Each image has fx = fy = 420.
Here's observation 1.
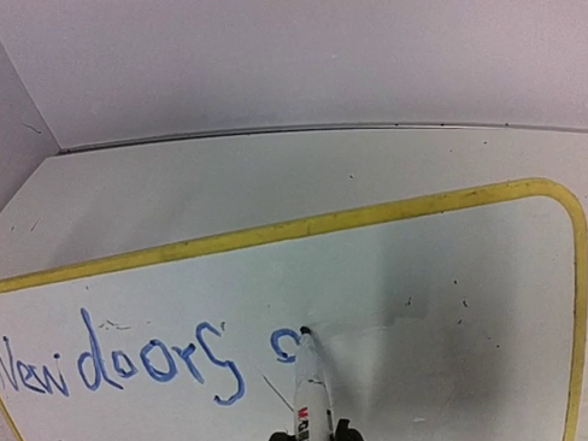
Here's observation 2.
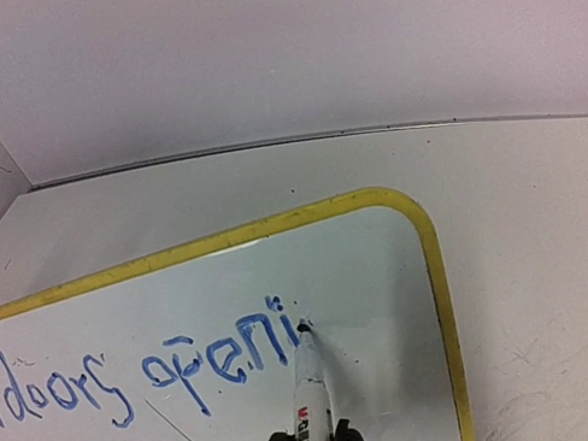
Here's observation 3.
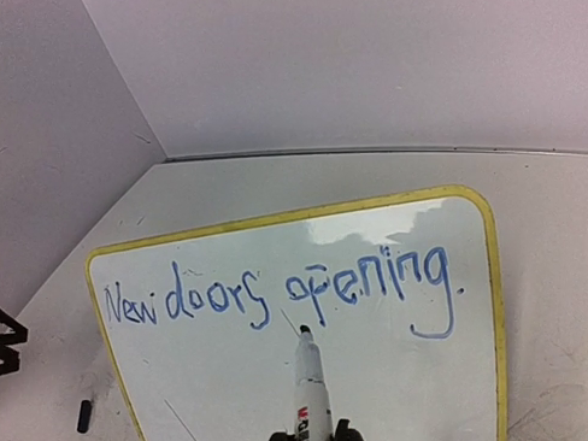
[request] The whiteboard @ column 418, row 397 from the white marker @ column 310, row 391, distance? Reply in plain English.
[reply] As the crow flies, the whiteboard @ column 418, row 397 to the white marker @ column 310, row 391 is 147 mm.
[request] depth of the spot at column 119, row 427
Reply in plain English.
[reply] The distance from the camera to the spot at column 119, row 427 is 399 mm.
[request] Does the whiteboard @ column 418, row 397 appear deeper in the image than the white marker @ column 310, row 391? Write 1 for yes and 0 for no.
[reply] 1
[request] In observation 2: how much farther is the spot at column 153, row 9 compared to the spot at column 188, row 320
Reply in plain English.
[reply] From the viewpoint, the spot at column 153, row 9 is farther than the spot at column 188, row 320 by approximately 344 mm.
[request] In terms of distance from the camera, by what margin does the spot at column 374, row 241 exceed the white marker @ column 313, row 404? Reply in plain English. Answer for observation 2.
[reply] Taking the white marker @ column 313, row 404 as the reference, the spot at column 374, row 241 is farther away by 36 mm.
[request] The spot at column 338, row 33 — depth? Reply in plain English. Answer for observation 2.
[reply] The spot at column 338, row 33 lies at roughly 473 mm from the camera.
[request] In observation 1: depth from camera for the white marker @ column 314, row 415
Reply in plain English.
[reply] By my estimate, the white marker @ column 314, row 415 is 96 mm from the camera.
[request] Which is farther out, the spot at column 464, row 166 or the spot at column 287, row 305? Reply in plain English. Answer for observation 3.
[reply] Of the spot at column 464, row 166 and the spot at column 287, row 305, the one farther from the camera is the spot at column 464, row 166.
